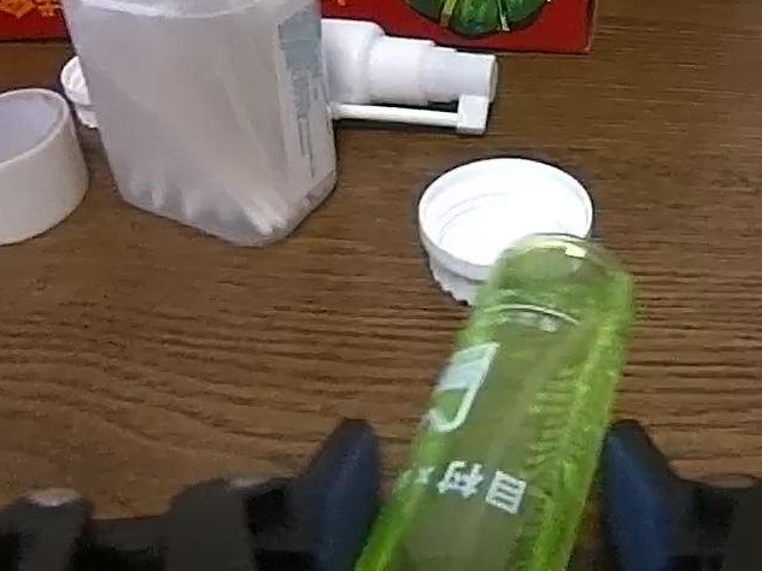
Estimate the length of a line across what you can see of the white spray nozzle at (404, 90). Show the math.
True span ≈ 2.6 cm
Endpoints: (400, 126), (411, 40)
Apparent span = √((411 − 400)² + (126 − 40)²) = 87 px
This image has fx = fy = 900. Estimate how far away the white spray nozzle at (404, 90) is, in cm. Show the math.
Distance = focal length × true span / apparent span = 900 × 2.6 / 87 = 26.9 cm
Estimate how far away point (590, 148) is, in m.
0.262
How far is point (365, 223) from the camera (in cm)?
23.5
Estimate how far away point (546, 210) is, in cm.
21.3
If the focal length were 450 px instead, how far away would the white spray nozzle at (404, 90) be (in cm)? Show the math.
Distance = focal length × true span / apparent span = 450 × 2.6 / 87 = 13.4 cm
